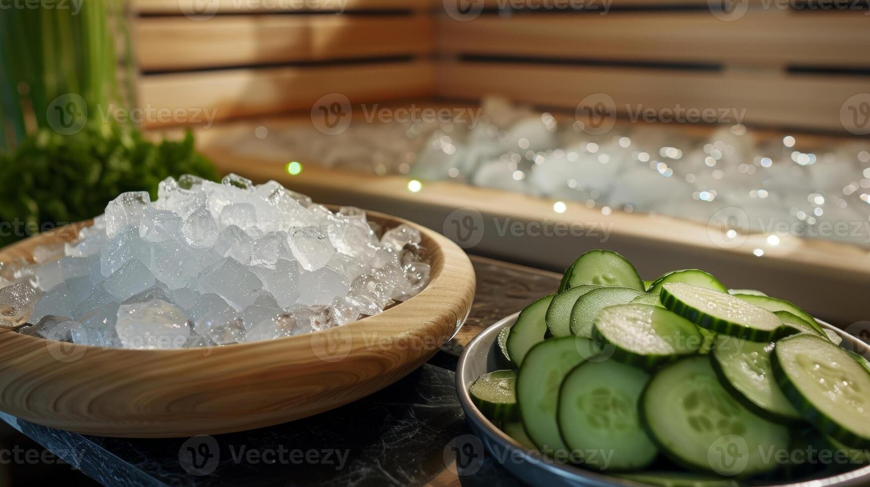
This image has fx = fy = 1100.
does the cucumber slice at [707, 423] exceed 0.55m in distance from the camera
(yes/no) -> no
does the ice cube at [152, 325] exceed 0.6m in distance from the camera
(yes/no) -> no
does point [152, 414] exceed 0.2m in distance from the camera
(yes/no) -> yes
does point [630, 405] exceed 0.56m in distance from the camera
(yes/no) -> no
